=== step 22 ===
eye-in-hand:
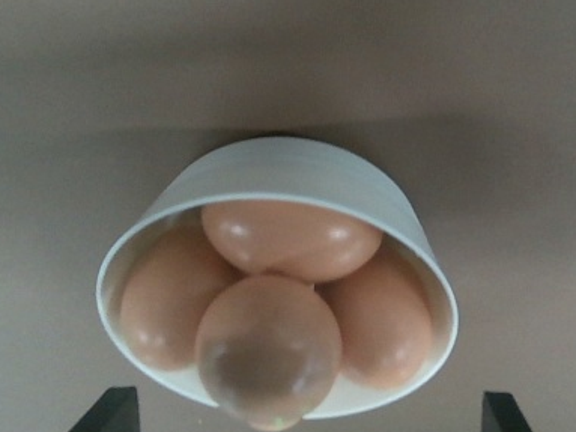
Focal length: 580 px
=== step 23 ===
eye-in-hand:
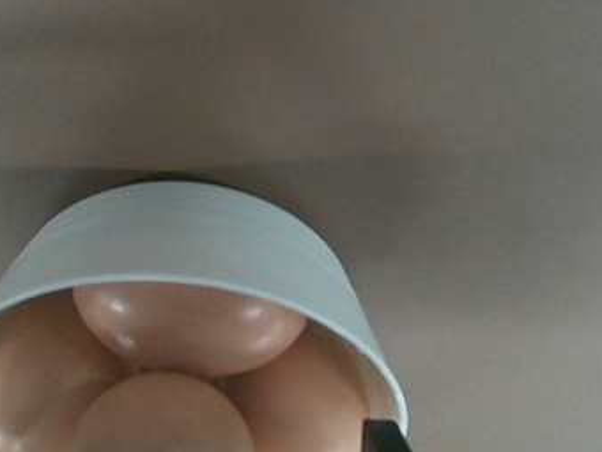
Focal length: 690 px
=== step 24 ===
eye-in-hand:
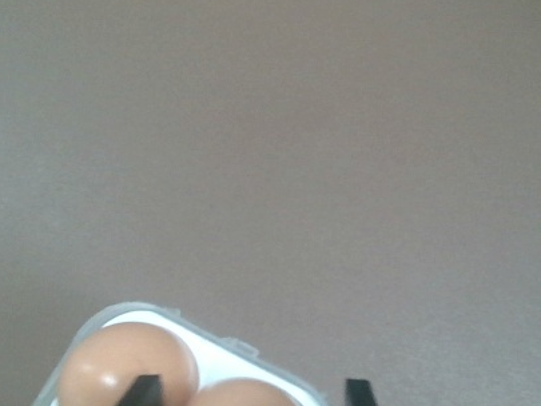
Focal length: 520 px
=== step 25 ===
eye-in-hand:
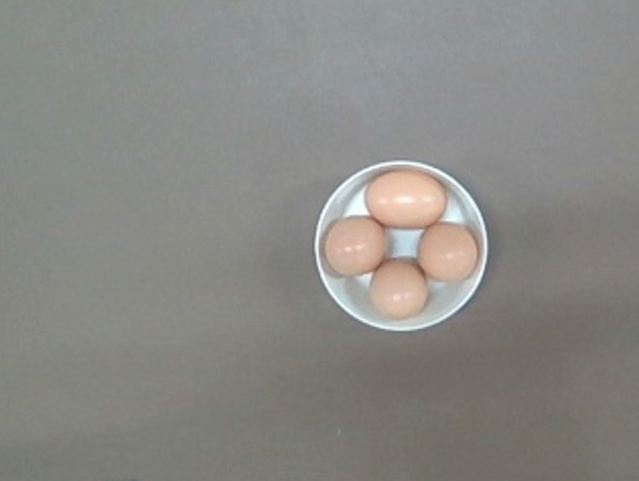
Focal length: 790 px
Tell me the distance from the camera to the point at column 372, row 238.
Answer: 21.5 inches
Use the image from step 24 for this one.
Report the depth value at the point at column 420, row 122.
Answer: 9.7 inches
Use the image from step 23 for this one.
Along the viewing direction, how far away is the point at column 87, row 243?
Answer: 5.8 inches
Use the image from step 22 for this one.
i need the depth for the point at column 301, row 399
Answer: 6.8 inches
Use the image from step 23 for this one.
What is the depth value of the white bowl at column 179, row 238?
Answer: 5.8 inches
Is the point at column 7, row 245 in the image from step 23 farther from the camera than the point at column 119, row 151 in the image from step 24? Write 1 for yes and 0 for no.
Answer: 0
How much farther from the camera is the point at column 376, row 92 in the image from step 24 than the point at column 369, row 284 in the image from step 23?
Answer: 2.0 inches
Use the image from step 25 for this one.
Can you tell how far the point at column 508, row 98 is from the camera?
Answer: 22.0 inches
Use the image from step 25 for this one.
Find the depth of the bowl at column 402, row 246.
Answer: 22.6 inches
